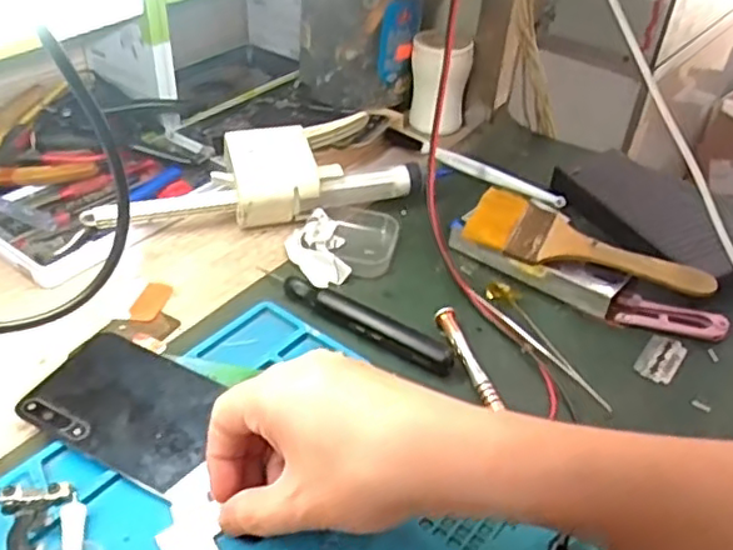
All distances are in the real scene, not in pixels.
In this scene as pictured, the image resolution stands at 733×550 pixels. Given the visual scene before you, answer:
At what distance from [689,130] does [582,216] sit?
188.4 centimetres

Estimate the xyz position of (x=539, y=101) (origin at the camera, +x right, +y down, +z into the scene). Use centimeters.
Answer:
(15.9, -15.9, 66.3)

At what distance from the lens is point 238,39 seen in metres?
0.776

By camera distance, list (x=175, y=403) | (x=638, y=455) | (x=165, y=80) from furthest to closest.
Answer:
(x=165, y=80) > (x=175, y=403) > (x=638, y=455)

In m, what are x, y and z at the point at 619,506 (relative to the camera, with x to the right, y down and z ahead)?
(0.095, 0.087, 0.270)

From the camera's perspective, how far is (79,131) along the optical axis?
0.573m

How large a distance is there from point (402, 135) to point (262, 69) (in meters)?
0.205

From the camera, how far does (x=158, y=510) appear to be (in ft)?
1.140

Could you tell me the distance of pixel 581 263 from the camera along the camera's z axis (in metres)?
0.490

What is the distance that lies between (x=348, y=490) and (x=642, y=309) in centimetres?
28.7

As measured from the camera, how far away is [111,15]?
0.548 meters

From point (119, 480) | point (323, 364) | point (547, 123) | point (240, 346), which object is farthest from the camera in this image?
point (547, 123)

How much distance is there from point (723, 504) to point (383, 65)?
19.03 inches

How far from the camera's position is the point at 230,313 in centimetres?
46.3

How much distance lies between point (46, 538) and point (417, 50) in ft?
1.642

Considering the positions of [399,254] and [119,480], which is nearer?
[119,480]

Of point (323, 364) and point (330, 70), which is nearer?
point (323, 364)

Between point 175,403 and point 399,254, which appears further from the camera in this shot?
point 399,254

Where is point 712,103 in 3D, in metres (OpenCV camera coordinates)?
(1.000, -0.497, 2.088)

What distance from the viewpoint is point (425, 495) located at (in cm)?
27.3

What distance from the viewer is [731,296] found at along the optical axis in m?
0.469

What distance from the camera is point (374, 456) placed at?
278 millimetres

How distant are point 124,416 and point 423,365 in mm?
172
